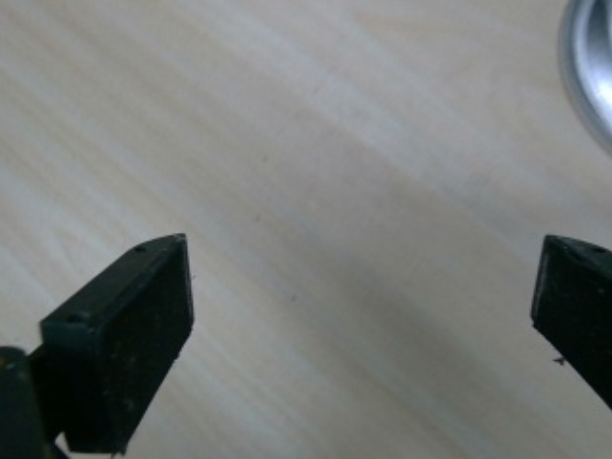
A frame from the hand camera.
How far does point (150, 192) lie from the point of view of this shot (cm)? Maybe 20.4 centimeters.
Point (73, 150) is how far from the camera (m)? Roughly 0.214 meters from the viewpoint.
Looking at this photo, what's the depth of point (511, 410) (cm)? About 16.9 centimeters.
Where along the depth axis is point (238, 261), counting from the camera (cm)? Roughly 19.3 centimeters.
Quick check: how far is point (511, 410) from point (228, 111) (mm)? 187 millimeters
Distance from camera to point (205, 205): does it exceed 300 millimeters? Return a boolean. False
